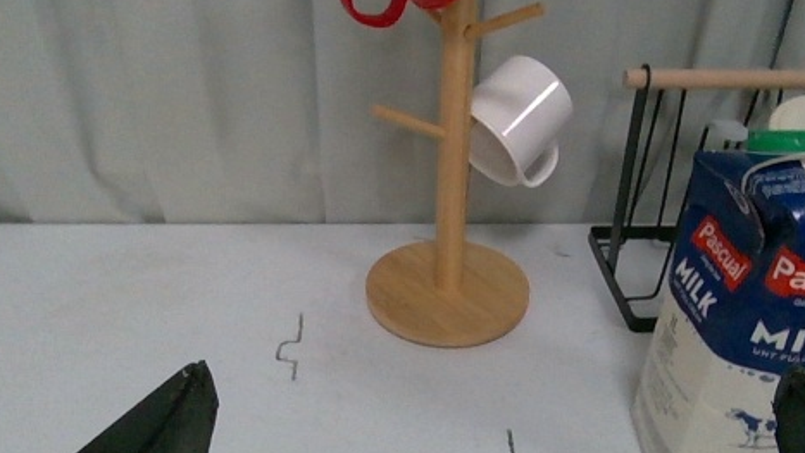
1. Forward gap along the approach axis between gripper tips and the milk located at x=745, y=321? No need to be exact.
164 millimetres
2. Is the milk located at x=745, y=321 sitting left or right of the fingertips?
right
